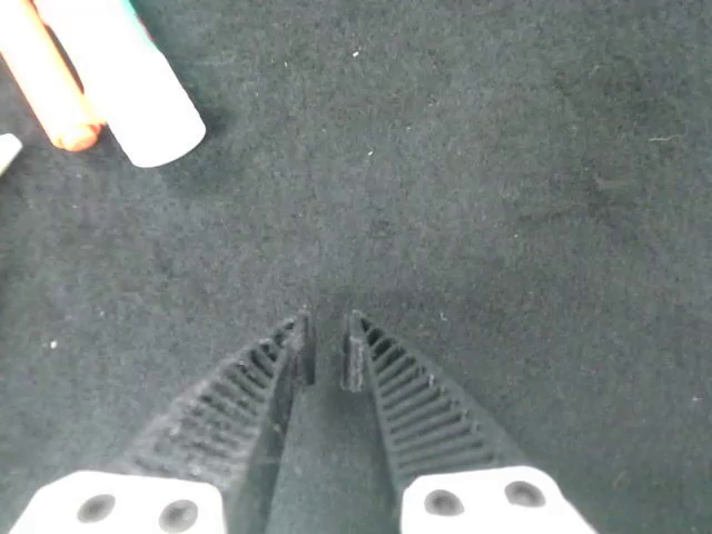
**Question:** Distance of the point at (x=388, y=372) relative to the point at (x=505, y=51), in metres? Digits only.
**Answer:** 0.104

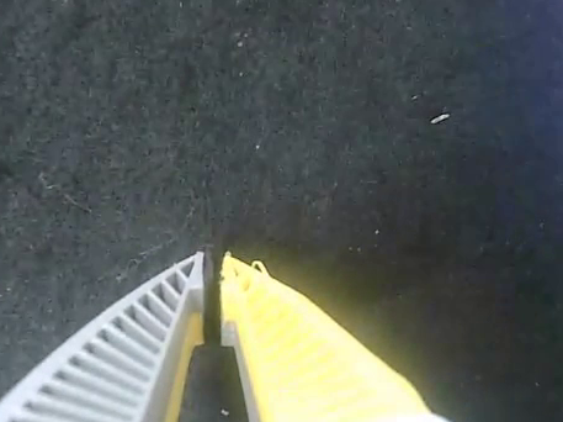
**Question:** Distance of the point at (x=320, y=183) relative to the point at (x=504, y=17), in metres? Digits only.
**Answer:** 0.061

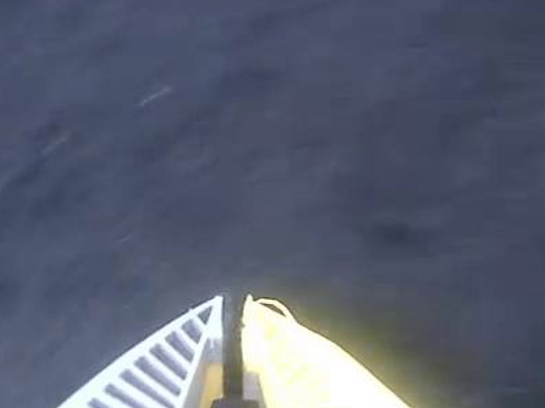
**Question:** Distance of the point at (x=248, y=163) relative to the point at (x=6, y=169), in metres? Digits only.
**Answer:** 0.061

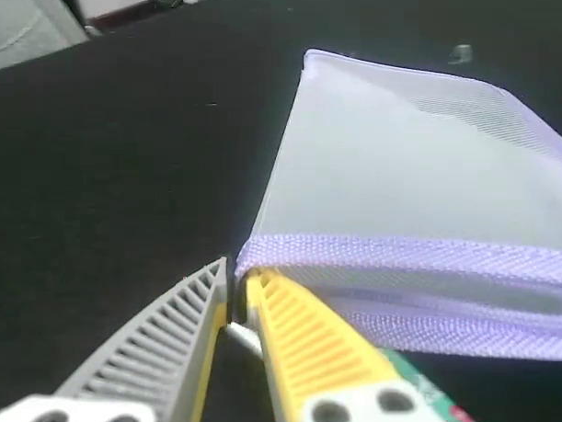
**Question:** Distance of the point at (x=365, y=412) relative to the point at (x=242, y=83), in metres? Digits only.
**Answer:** 0.273

